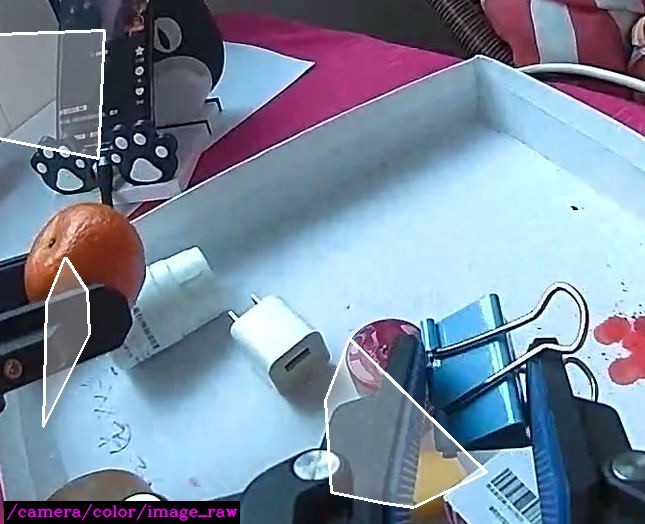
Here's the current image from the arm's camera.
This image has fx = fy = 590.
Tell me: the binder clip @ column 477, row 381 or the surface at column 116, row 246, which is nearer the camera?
the binder clip @ column 477, row 381
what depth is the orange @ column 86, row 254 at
15.9 cm
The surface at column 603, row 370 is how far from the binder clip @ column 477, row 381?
12.0 cm
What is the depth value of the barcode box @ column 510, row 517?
15.4 cm
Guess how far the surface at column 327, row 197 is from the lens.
31.3 cm
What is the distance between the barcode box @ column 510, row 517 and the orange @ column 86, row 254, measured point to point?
14.0 cm
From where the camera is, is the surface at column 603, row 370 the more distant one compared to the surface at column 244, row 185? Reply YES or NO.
NO
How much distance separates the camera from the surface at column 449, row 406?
12.1 cm
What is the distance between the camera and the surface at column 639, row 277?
23.4 cm
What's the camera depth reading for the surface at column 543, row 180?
28.9 cm
